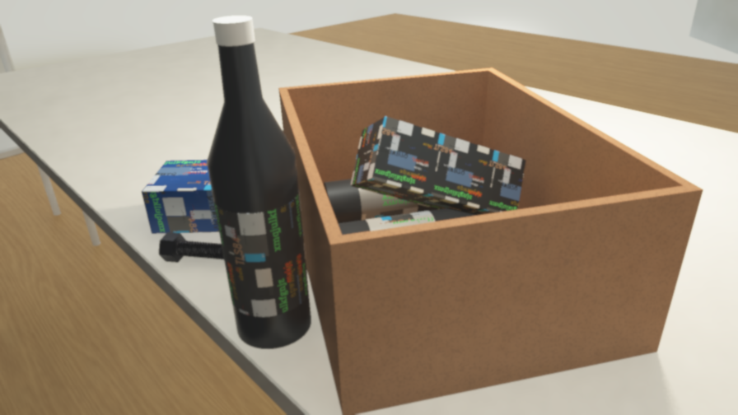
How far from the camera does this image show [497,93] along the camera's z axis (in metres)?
0.760

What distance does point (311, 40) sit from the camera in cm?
180.0

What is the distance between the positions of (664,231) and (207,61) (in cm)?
140.6

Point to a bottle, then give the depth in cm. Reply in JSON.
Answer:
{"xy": [256, 201], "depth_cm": 46.6}

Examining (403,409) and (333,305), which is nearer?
(333,305)

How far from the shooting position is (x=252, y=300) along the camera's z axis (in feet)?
1.691

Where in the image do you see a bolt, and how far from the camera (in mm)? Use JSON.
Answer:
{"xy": [183, 248], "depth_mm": 670}

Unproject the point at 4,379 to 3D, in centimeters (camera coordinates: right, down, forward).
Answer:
(-101.0, 47.6, 155.0)

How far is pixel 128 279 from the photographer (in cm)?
195.6

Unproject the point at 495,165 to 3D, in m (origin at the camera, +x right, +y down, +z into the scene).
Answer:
(0.142, -0.047, 0.626)

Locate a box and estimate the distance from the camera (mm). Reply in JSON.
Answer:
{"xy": [436, 170], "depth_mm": 601}

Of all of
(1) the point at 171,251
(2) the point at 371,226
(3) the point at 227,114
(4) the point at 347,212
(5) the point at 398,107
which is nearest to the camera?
(3) the point at 227,114

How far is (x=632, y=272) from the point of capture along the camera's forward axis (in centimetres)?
46.8

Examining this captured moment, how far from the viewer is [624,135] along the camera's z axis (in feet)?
3.297

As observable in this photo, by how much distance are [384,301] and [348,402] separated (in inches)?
4.01

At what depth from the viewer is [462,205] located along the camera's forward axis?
0.620m

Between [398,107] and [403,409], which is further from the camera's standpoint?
[398,107]

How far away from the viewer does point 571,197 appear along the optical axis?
614 mm

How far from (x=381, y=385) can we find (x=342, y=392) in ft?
0.109

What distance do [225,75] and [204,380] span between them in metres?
1.271
